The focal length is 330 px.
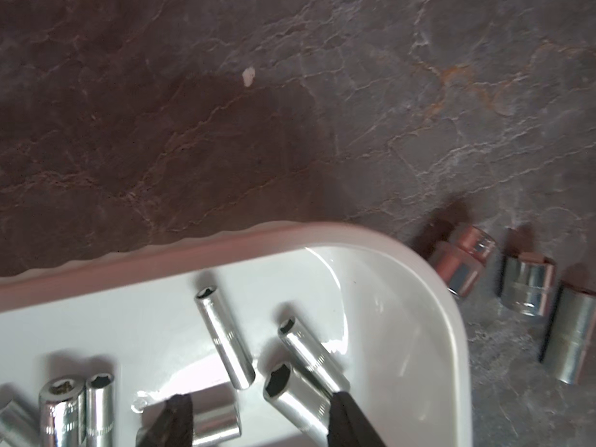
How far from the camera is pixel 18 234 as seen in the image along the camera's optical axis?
0.408ft

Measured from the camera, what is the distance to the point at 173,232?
14.1cm

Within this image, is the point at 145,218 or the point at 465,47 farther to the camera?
the point at 465,47

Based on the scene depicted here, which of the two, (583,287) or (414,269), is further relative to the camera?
(583,287)

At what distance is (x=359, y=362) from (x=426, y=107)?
0.402 feet

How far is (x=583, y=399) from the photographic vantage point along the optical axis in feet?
0.744

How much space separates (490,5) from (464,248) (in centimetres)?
10.5

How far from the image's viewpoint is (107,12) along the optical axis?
120 millimetres

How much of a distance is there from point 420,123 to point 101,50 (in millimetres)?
143

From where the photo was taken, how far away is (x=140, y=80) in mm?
127

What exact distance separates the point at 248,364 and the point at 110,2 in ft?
0.514

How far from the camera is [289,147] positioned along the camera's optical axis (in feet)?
0.485

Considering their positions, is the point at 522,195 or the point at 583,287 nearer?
the point at 522,195

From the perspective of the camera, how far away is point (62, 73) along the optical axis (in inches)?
4.69

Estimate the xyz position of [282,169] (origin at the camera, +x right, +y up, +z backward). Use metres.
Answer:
(-0.008, 0.023, -0.149)

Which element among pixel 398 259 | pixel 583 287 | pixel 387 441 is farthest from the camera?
pixel 583 287

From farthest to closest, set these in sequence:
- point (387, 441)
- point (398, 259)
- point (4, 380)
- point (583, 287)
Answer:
point (583, 287) > point (387, 441) > point (4, 380) > point (398, 259)

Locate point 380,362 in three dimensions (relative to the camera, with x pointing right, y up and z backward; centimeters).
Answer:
(4.0, -6.4, -16.7)

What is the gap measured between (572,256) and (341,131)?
0.500 feet

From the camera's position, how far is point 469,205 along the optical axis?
17.8 centimetres

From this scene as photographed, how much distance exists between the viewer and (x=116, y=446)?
0.490 ft

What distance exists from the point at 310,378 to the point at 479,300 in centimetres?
10.3

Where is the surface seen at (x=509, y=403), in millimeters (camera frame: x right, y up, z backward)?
(125, -101, -212)
